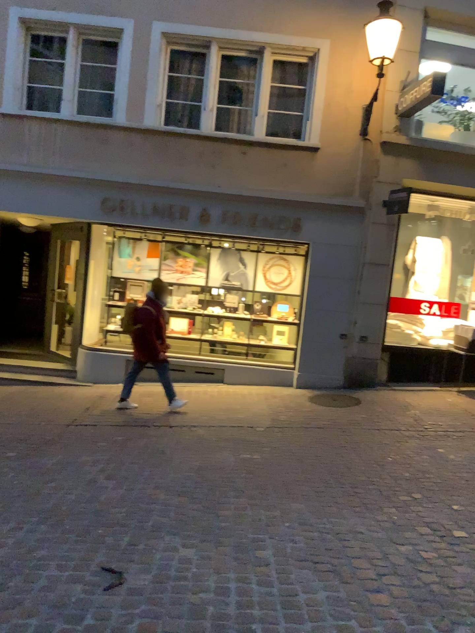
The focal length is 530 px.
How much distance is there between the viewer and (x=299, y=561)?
283cm

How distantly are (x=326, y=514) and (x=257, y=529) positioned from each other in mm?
541

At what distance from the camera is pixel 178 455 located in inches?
189

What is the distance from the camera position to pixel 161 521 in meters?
3.30

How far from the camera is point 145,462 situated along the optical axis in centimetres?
452

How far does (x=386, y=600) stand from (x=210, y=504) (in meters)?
1.45

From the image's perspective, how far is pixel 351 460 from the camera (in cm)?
472

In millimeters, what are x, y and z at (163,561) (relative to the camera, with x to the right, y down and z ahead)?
(-389, 1335, 2791)

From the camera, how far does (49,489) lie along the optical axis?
150 inches

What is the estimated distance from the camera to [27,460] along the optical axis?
4.53 m

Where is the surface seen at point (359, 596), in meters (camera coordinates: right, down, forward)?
(0.59, 1.37, 2.52)

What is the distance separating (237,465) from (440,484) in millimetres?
1644

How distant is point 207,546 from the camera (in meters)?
2.97

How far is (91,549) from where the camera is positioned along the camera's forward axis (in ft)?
9.56

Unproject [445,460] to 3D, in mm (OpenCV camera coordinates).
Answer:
(1895, 1366, 4781)
